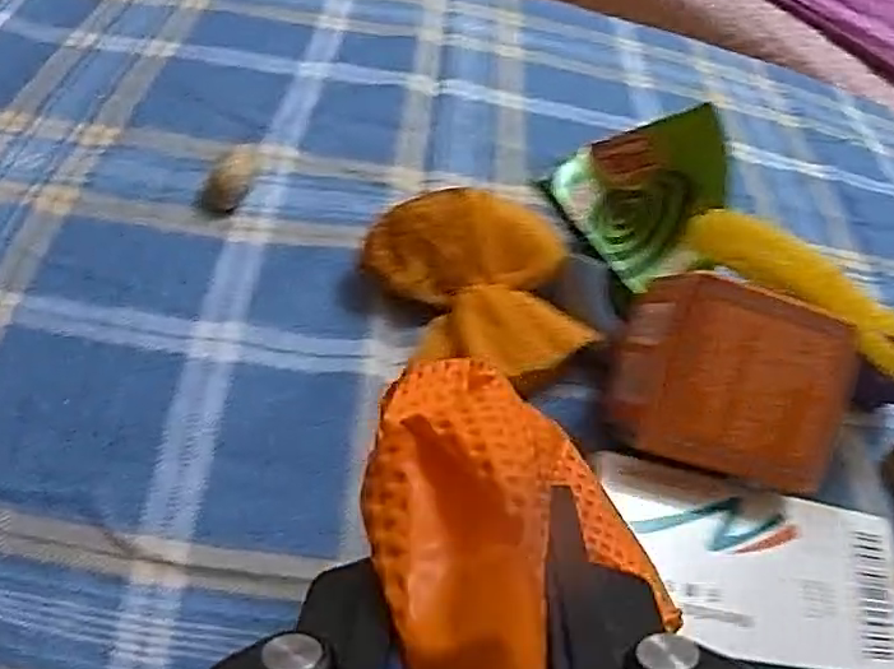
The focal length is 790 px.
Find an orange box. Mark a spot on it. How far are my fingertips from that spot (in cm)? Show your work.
Where the fingertips would meet: pixel (489, 508), depth ≈ 13.1 cm
Orange box: pixel (730, 377), depth ≈ 17.9 cm
Forward = object depth - fingertip depth = 17.9 - 13.1 = 4.8 cm
Right of the fingertips ≈ 5.7 cm
Down from the fingertips ≈ -1.7 cm
Total distance = sqrt(forward^2 + right^2 + down^2) = sqrt(4.8^2 + 5.7^2 + (-1.7)^2) = 7.6 cm
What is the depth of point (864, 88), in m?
0.77
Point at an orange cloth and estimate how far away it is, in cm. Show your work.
Pixel: (468, 251)
Edges: (430, 193), (534, 387)
Apparent span = sqrt((534 - 430)^2 + (387 - 193)^2) = 220 px
Actual span ≈ 6.4 cm
Distance = focal length * actual span / apparent span = 790 * 6.4 / 220 = 23.0 cm
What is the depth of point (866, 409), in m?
0.25
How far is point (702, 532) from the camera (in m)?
0.18
